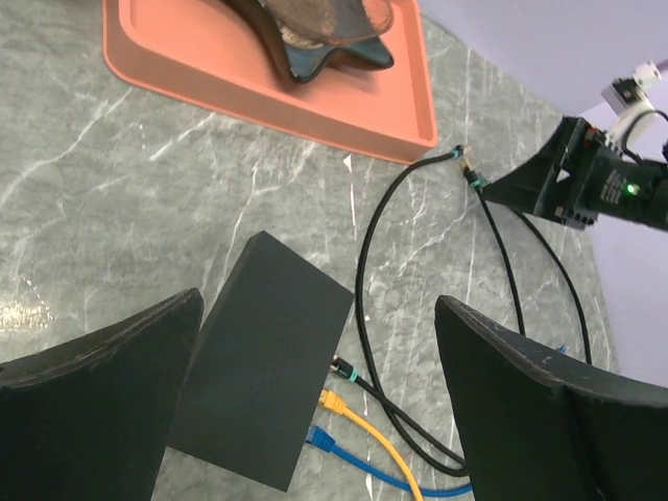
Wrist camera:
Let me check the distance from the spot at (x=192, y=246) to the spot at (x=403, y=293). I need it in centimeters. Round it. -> 22 centimeters
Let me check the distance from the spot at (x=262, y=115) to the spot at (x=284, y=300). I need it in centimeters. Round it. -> 17 centimeters
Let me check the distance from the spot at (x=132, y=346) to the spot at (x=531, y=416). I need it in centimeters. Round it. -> 9 centimeters
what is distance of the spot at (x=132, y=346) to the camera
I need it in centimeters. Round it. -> 10 centimeters
